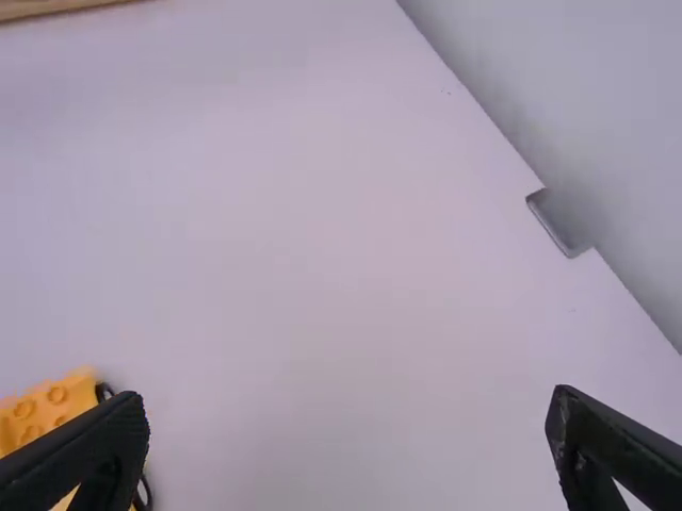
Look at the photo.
Q: ok so the spot at pixel [597, 181] and the spot at pixel [544, 440], which one is further away from the camera in this shot
(A) the spot at pixel [544, 440]
(B) the spot at pixel [597, 181]
A: (B)
Q: Give the depth of the spot at pixel [369, 248] relative to the camera.
(A) 6.8 inches
(B) 12.4 inches
A: (B)
Q: Camera-to-spot at pixel [288, 435] range?
(A) 9.9 inches
(B) 21.4 inches
(C) 4.6 inches
A: (A)
Q: how far away is the spot at pixel [559, 52] from the camera in this shot
(A) 13.4 inches
(B) 26.0 inches
A: (A)
Q: What's the camera depth reading for the spot at pixel [223, 245]?
(A) 11.6 inches
(B) 19.1 inches
A: (A)
Q: Between the spot at pixel [288, 435] and the spot at pixel [597, 181], how far is it?
(A) 8.0 inches
(B) 5.0 inches
(C) 12.7 inches
(D) 20.2 inches
A: (C)
Q: depth of the spot at pixel [535, 466]
(A) 10.7 inches
(B) 5.0 inches
A: (A)
Q: How long would a straight line from the spot at pixel [544, 440] to the spot at pixel [559, 52] be?
(A) 19.1 inches
(B) 11.9 inches
A: (B)
